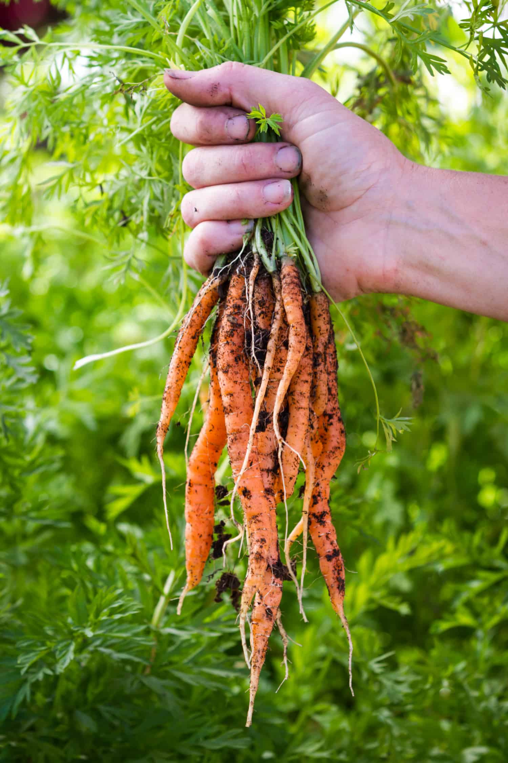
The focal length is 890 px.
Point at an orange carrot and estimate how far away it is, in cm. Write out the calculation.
Location: (248, 483)
Opposite edges: (232, 275), (248, 721)
Size in the image = sqrt((248 - 232)**2 + (721 - 275)**2) = 446 px
Actual size ~ 20.7 cm
Depth = focal length * actual size / size in the image = 890 * 20.7 / 446 = 41.3 cm
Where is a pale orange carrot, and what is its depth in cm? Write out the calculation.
Location: (204, 479)
Opposite edges: (179, 612), (222, 305)
Size in the image = sqrt((222 - 179)**2 + (612 - 305)**2) = 310 px
Actual size ~ 15.4 cm
Depth = focal length * actual size / size in the image = 890 * 15.4 / 310 = 44.2 cm
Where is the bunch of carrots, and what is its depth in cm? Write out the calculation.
Location: (263, 434)
Opposite edges: (248, 724), (259, 220)
Size in the image = sqrt((259 - 248)**2 + (724 - 220)**2) = 504 px
Actual size ~ 23.9 cm
Depth = focal length * actual size / size in the image = 890 * 23.9 / 504 = 42.2 cm
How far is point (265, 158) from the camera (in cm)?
41.5
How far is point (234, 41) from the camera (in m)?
0.43
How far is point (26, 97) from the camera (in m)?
0.47
